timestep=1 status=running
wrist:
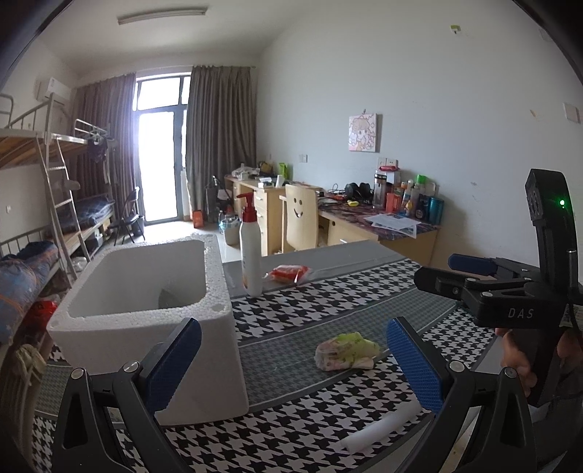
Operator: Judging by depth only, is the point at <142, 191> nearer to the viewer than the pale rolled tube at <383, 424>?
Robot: nope
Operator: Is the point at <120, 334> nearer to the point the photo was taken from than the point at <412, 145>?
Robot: yep
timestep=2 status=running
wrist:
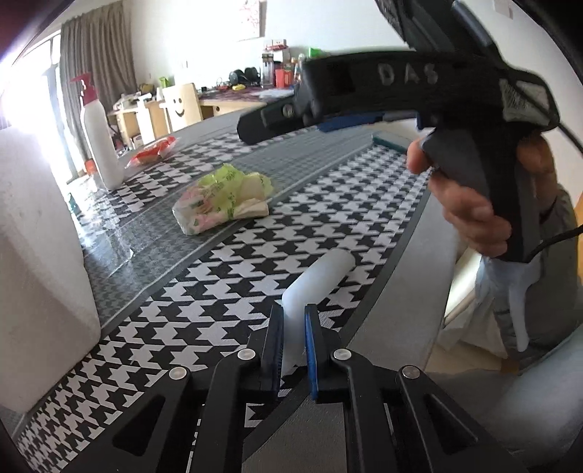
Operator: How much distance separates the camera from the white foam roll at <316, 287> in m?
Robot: 0.130 m
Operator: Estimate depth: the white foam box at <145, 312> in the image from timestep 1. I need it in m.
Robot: 0.132 m
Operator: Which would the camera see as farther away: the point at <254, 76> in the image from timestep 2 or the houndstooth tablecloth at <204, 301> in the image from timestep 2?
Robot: the point at <254, 76> in the image from timestep 2
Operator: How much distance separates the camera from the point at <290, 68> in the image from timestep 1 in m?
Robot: 2.075 m
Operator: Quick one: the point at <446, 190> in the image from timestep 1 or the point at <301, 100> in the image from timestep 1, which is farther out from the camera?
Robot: the point at <301, 100> in the image from timestep 1
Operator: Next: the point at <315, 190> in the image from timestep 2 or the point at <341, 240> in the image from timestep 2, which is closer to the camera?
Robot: the point at <341, 240> in the image from timestep 2
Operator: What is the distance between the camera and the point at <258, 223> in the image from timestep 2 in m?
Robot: 0.183 m
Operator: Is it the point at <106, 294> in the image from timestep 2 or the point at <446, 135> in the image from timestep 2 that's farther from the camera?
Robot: the point at <106, 294> in the image from timestep 2
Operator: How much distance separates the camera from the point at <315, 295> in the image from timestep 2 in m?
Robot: 0.127 m
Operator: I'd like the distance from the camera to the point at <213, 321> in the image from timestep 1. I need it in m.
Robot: 0.139 m
